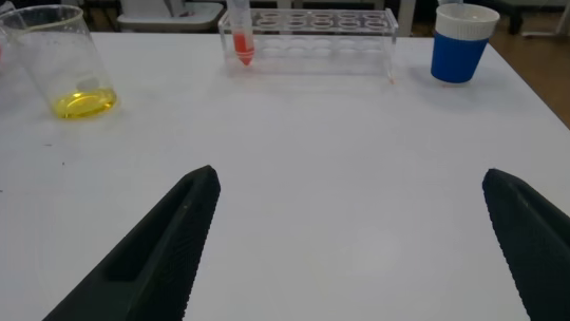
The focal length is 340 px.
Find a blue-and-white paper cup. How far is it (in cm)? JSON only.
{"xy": [453, 69], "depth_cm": 46.0}
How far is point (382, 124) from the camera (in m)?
0.412
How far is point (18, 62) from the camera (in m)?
0.523
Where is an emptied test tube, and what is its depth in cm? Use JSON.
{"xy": [242, 27], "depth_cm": 45.5}
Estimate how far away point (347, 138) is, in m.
0.389
